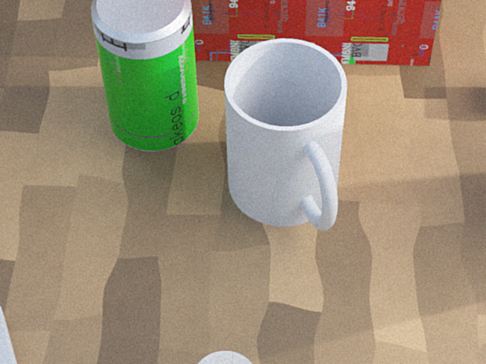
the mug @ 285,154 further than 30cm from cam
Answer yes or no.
yes
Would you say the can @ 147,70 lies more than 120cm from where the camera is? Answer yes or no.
no
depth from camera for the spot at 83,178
78.3cm
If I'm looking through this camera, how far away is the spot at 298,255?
74.2cm
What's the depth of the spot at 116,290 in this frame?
72.8cm
